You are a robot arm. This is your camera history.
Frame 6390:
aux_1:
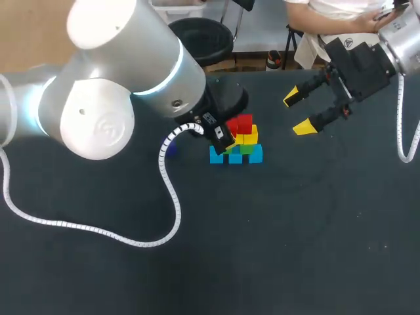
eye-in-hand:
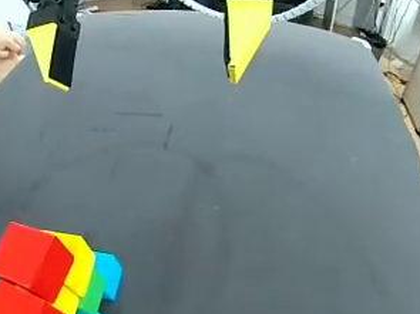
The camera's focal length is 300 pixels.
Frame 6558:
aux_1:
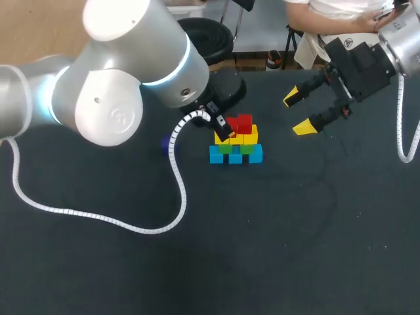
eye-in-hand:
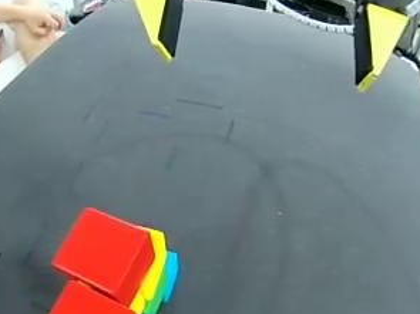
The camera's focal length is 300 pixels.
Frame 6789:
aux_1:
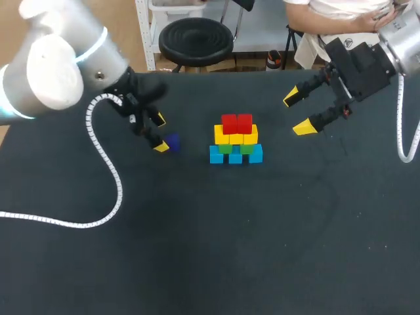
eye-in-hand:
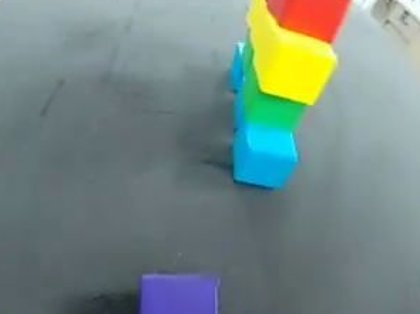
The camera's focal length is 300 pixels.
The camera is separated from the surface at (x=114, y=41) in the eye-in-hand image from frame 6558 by 0.46 meters.
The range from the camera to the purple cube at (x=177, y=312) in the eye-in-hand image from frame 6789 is 0.10 meters.
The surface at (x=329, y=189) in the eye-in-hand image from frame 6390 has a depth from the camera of 0.30 meters.
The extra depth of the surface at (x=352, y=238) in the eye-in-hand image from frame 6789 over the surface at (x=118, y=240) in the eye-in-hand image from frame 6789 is 0.04 meters.
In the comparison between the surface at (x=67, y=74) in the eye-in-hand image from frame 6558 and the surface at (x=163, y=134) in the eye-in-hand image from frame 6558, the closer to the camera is the surface at (x=163, y=134) in the eye-in-hand image from frame 6558.
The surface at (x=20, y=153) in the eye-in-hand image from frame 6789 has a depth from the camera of 0.16 meters.
